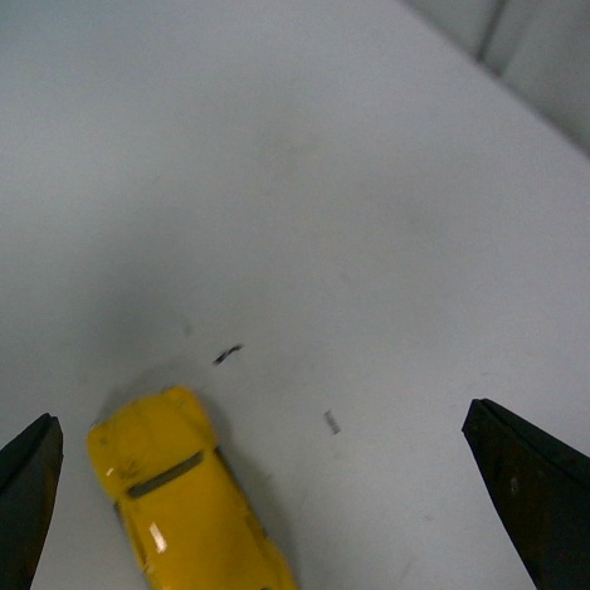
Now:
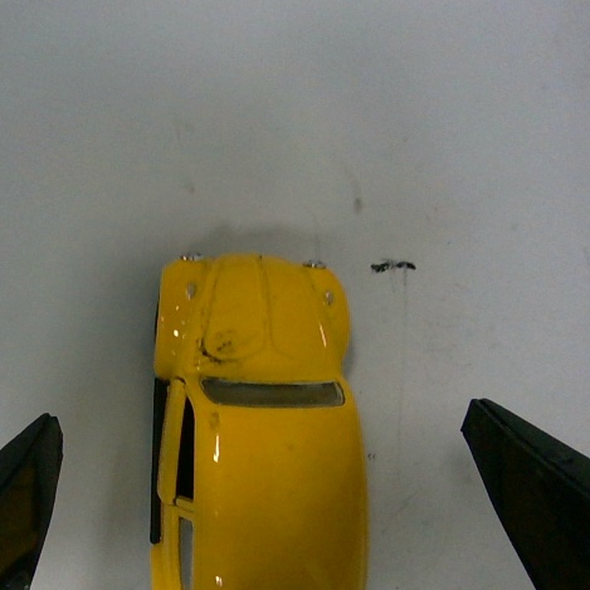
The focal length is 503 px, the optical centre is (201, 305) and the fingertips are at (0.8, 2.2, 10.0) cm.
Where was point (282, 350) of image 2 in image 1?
[163, 449]
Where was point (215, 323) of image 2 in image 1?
[123, 455]
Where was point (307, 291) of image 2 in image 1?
[167, 406]
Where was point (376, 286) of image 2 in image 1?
[222, 371]
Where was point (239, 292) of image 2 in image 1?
[129, 429]
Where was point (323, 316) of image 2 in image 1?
[182, 415]
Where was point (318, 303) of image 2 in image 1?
[177, 409]
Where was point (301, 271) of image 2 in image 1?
[160, 397]
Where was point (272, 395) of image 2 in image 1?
[166, 477]
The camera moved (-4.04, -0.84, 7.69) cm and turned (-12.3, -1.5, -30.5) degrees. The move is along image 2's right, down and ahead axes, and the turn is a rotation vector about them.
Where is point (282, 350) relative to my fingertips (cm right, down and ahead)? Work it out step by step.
Match in image 1: (163, 449)
Lens distortion: small
Corrected for the turn = (163, 449) rotated by (12.3, 1.5, 30.5) degrees = (139, 308)
Disparity in x = 139 - 282 = -143 px
Pixels from centre = 139 - 201 = -62 px
Depth = (focal length * move right - pixels from centre * move ahead) / disparity = (503 * (-4.04) - (-62) * 7.69) / (-143) = (-2032.12 - (-476.78)) / (-143) = -1555.34 / (-143) = 10.9 cm
Right of the camera = (x - centre x) * depth / focal length = (282 - 201) * 10.9 / 503 = 1.8 cm
Down from the camera = (y - centre y) * depth / focal length = (350 - 305) * 10.9 / 503 = 1.0 cm
Offset = (right, down, depth) - fingertips = (1.8, 1.0, 10.9) - (0.8, 2.2, 10.0) = (1.0, -1.2, 0.9) cm
Between the fingers? maybe
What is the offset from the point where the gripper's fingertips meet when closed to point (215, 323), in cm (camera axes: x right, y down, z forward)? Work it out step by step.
Match in image 1: (123, 455)
Lens distortion: small
Corrected for the turn = (123, 455) rotated by (12.3, 1.5, 30.5) degrees = (103, 293)
Disparity in x = 103 - 215 = -112 px
Pixels from centre = 103 - 201 = -98 px
Depth = (focal length * move right - pixels from centre * move ahead) / disparity = (503 * (-4.04) - (-98) * 7.69) / (-112) = (-2032.12 - (-753.62)) / (-112) = -1278.5 / (-112) = 11.4 cm
Right of the camera = (x - centre x) * depth / focal length = (215 - 201) * 11.4 / 503 = 0.3 cm
Down from the camera = (y - centre y) * depth / focal length = (323 - 305) * 11.4 / 503 = 0.4 cm
Offset = (right, down, depth) - fingertips = (0.3, 0.4, 11.4) - (0.8, 2.2, 10.0) = (-0.5, -1.8, 1.4) cm
Between the fingers? no
